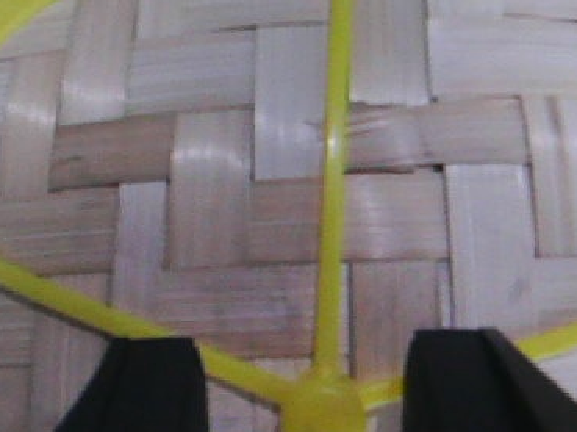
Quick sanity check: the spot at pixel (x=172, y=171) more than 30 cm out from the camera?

No

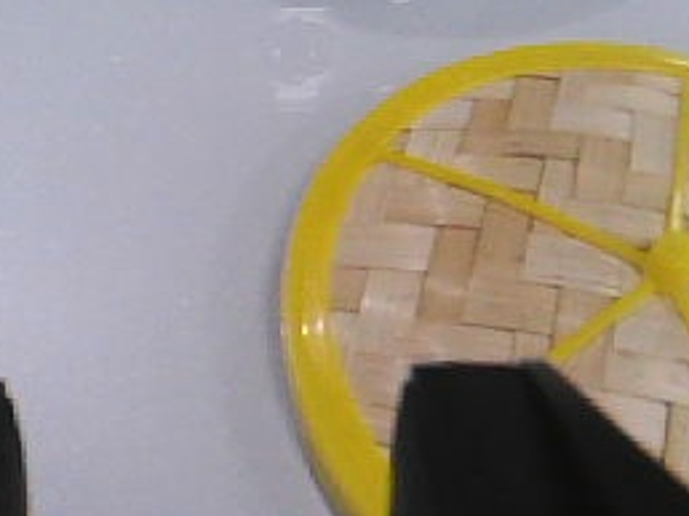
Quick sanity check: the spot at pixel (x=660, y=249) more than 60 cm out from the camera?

No

